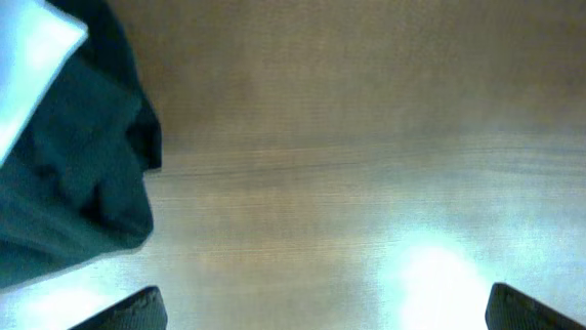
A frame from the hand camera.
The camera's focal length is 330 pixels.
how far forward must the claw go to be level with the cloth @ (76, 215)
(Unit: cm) 6.6 cm.
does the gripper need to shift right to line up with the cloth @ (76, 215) No.
